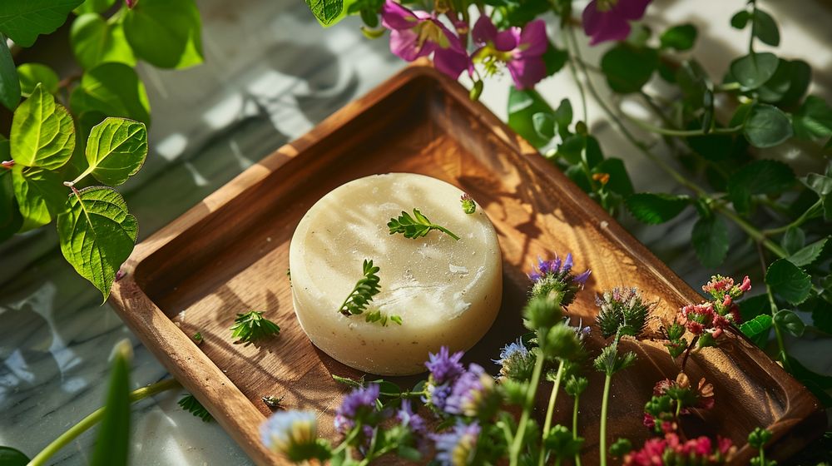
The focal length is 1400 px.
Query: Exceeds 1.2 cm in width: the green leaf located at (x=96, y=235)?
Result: Yes
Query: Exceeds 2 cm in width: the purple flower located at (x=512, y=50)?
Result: Yes
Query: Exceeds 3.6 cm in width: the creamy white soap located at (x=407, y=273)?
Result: Yes
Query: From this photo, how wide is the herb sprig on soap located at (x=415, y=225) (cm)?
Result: 1.1 cm
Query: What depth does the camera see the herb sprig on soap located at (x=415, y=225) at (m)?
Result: 0.499 m
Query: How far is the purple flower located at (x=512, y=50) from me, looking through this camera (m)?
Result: 0.545 m
